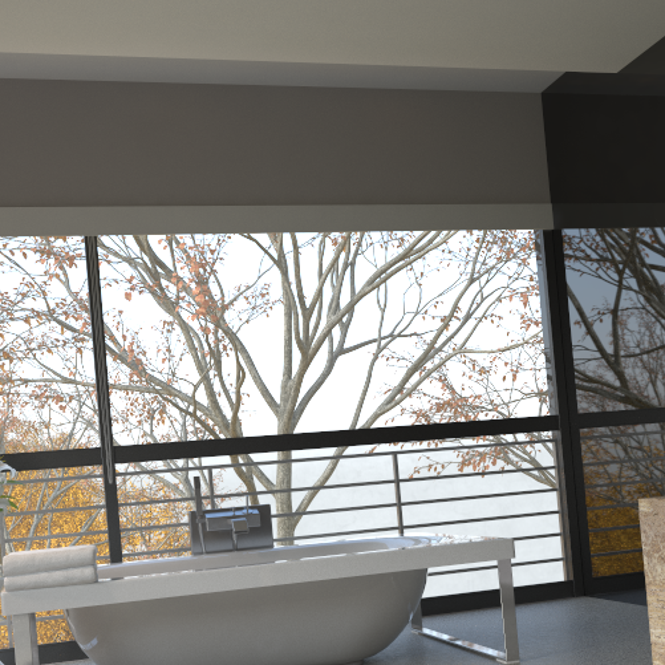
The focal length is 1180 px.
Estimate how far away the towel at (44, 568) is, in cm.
432.9
